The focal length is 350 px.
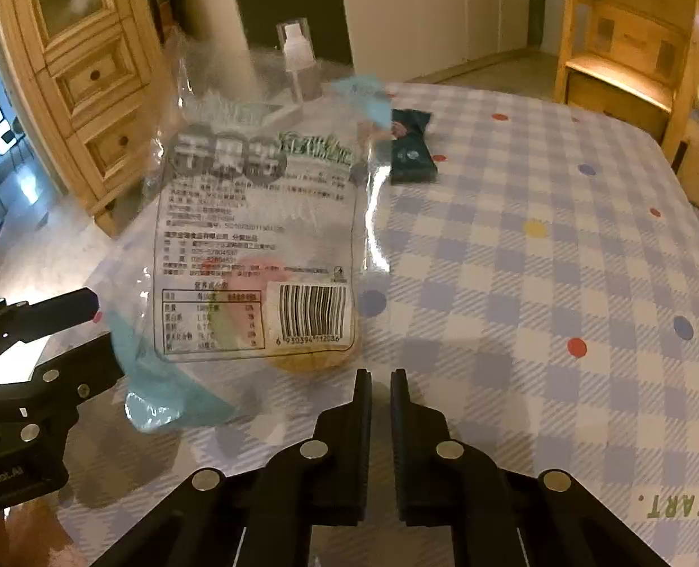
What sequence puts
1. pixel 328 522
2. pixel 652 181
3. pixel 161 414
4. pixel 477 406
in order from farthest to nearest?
1. pixel 652 181
2. pixel 477 406
3. pixel 161 414
4. pixel 328 522

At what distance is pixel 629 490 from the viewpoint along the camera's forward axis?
3.13 inches

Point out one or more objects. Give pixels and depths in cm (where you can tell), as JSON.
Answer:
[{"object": "tabletop", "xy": [546, 281], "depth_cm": 14.6}, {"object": "clear plastic bag", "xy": [253, 230]}]

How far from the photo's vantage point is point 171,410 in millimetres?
92

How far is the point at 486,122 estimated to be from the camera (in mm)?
255

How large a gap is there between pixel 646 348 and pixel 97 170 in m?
1.232

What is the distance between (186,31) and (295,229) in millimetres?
1422

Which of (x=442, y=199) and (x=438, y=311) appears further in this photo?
(x=442, y=199)

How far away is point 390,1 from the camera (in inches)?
38.75

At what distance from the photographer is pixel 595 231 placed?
6.37 inches

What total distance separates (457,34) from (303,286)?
176.2cm

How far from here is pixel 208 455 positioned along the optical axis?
12.1 cm

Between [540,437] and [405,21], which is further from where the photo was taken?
[405,21]

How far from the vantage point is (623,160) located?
0.675 ft

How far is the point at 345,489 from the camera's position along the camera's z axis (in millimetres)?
64

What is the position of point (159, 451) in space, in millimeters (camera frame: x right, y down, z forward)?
(-86, 72, 123)

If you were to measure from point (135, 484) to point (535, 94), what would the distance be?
1.782 m

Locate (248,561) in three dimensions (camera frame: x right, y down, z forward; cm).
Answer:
(-1.8, 4.5, 4.1)
